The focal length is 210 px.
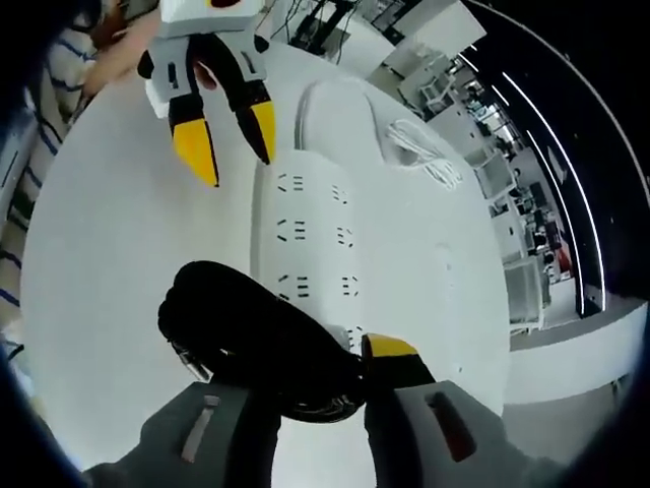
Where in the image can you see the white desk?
(112,265)

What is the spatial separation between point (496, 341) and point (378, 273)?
1.759 feet

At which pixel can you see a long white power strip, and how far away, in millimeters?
(305, 254), 174 millimeters

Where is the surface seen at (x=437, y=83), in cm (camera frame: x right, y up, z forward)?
(164.2, 229.9, 213.4)

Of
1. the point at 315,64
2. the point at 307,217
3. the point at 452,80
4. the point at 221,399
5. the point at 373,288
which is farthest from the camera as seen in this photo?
the point at 452,80

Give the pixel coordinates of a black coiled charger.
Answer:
(259, 351)

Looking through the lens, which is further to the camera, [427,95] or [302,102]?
[427,95]

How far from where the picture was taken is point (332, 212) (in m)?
0.204

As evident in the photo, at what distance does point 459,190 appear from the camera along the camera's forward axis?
0.506 meters

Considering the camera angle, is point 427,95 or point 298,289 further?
point 427,95

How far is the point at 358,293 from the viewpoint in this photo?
7.92 inches

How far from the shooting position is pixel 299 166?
0.197 m

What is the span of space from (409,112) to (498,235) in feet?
5.945

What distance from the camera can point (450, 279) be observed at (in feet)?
1.095

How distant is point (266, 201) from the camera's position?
182mm

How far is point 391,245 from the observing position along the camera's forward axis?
0.887ft

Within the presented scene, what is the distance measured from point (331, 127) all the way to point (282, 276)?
236mm

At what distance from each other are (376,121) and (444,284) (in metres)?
0.326

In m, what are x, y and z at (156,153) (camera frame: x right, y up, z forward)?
(-0.161, 0.088, 0.148)

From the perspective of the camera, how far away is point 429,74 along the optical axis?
223.8cm
